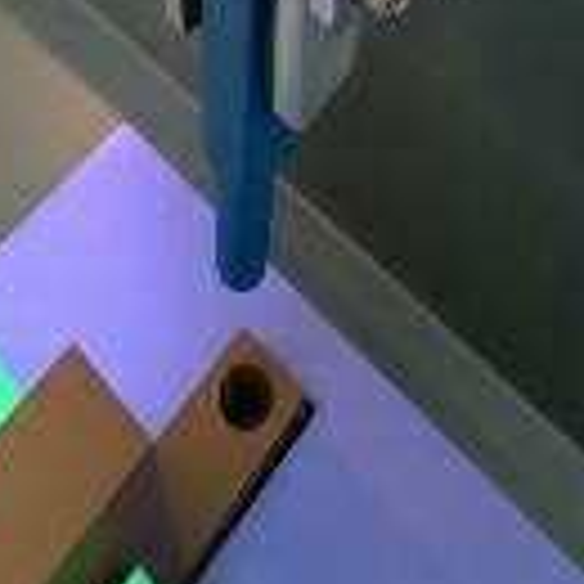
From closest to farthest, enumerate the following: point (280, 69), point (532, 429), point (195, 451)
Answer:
1. point (280, 69)
2. point (195, 451)
3. point (532, 429)

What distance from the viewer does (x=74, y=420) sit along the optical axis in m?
0.165

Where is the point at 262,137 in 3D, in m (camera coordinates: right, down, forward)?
(-0.007, -0.027, 0.160)

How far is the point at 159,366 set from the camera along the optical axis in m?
0.260

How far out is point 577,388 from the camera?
30.2cm

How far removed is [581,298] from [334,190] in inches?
4.58

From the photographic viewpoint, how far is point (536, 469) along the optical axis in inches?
12.10

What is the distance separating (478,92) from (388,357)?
0.098 meters

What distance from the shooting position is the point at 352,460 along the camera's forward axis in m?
0.248

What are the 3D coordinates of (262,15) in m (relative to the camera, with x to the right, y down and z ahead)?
(-0.006, -0.040, 0.134)

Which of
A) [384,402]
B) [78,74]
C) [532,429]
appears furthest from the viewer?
[78,74]

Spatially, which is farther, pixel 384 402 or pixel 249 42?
pixel 384 402

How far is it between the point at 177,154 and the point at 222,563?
18.8 centimetres

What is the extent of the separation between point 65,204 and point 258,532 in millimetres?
131

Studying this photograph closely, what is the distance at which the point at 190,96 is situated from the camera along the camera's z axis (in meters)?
0.387

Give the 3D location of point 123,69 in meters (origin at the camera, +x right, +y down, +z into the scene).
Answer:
(-0.098, -0.097, 0.396)

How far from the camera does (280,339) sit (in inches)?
10.48

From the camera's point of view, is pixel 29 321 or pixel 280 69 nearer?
pixel 280 69

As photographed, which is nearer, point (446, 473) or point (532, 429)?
point (446, 473)

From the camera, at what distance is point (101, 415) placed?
16.5 cm

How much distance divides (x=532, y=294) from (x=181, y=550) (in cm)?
16.3

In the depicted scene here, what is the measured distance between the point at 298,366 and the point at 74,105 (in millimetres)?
201

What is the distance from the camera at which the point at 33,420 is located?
16.4 cm
